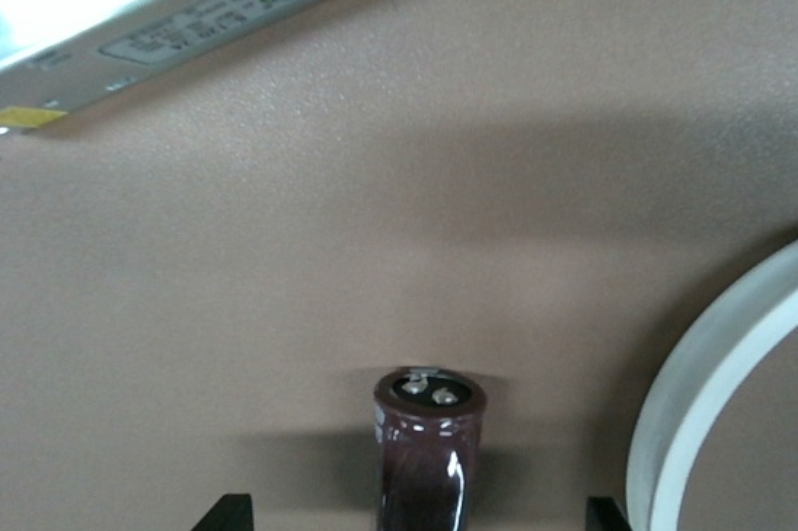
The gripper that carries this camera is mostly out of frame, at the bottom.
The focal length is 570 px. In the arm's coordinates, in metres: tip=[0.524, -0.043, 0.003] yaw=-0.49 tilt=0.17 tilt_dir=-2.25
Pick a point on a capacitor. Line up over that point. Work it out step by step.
Capacitor: pixel (425, 489)
Going straight down, the gripper lands at: (419, 527)
Offset right in the picture ≈ 0.003 m
Offset up in the picture ≈ 0.022 m
Picture right, in the arm's axes = (cos(yaw), sin(yaw)) = (cos(-0.49), sin(-0.49)) = (0.882, -0.471)
Picture up, in the arm's axes = (-sin(yaw), cos(yaw)) = (0.471, 0.882)
Move = offset right * picture right + offset up * picture up = 0.003 * (0.882, -0.471) + 0.022 * (0.471, 0.882) = (0.013, 0.018) m
Target = tip + move = (0.524, -0.043) + (0.013, 0.018) = (0.537, -0.025) m
Distance to move = sqrt(0.013^2 + 0.018^2) = 0.022 m
Already lined up (within 0.02 m)? 0.022 >= 0.02, so no
